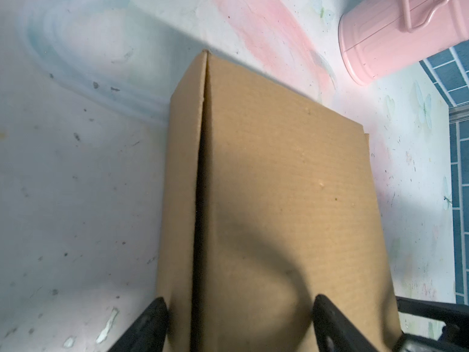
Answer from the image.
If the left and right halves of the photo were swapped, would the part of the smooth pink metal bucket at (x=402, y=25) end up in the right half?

no

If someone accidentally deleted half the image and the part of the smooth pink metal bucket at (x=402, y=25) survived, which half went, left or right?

left

